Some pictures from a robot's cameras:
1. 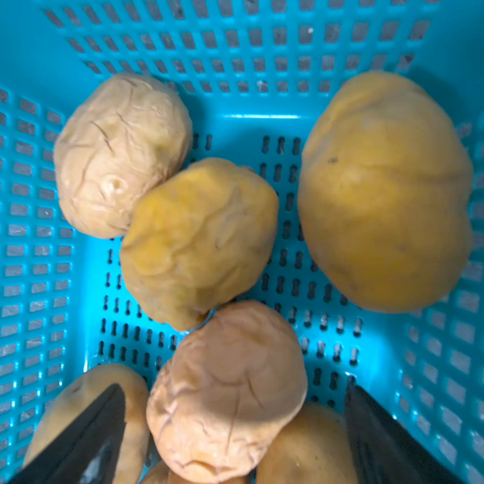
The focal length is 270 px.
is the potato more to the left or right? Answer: right
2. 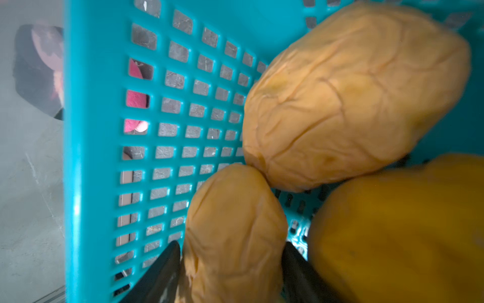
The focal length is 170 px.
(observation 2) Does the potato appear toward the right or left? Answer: right
